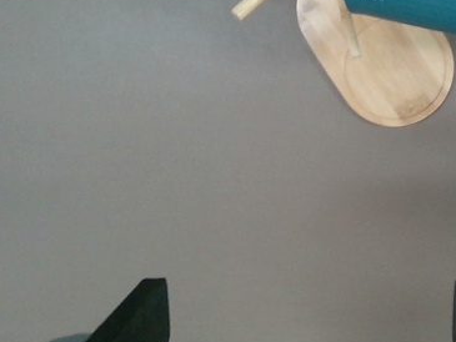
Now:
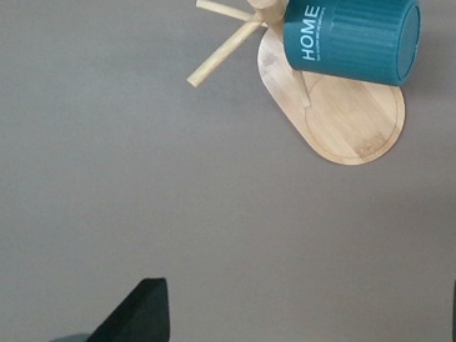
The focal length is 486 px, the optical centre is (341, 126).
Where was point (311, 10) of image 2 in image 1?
out of view
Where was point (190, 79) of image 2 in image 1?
[236, 10]
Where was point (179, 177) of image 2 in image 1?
[204, 128]
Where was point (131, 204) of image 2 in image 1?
[152, 152]
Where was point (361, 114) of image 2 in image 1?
[406, 72]
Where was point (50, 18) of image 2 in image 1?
out of view
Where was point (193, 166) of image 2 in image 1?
[219, 117]
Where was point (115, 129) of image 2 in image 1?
[138, 71]
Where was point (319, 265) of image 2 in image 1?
[347, 231]
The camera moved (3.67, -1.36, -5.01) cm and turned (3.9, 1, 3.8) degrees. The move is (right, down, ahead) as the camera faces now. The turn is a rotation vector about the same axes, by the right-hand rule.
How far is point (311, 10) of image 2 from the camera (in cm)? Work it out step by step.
Match in image 1: out of view, so can't triangulate
Depth by eye ~ 39.0 cm
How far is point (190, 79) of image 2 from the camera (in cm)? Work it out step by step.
Match in image 1: (236, 10)
Lens distortion: small
Corrected for the turn = (236, 10) rotated by (-3.9, -1, -3.8) degrees = (222, 51)
Parallax in x = 222 - 190 = 32 px
Pixels from centre = 222 - 341 = -119 px
Depth = (focal length * move right - pixels from centre * move ahead) / parallax = (486 * 3.67 - (-119) * (-5.01)) / 32 = (1783.62 - 596.19) / 32 = 1187.43 / 32 = 37.1 cm
